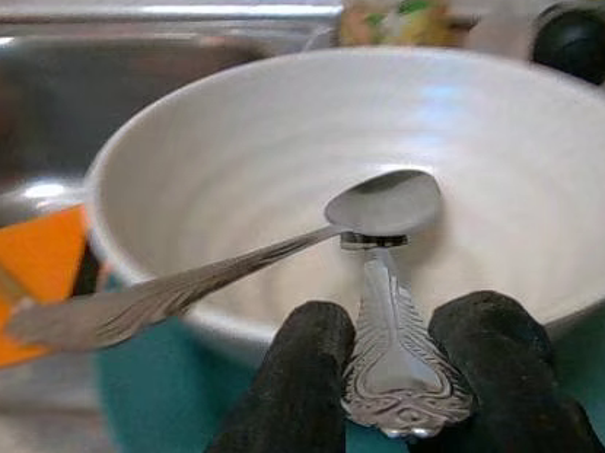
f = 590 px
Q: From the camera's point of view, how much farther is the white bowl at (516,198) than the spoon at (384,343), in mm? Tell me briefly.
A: Just about 115 millimeters.
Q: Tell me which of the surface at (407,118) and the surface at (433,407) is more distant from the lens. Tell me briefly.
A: the surface at (407,118)
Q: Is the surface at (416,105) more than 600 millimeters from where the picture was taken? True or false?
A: false
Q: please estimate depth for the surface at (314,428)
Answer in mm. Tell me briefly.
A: It's 65 millimeters away.
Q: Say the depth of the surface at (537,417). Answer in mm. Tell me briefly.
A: Depth: 62 millimeters.
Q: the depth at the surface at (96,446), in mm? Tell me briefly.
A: Depth: 178 millimeters.
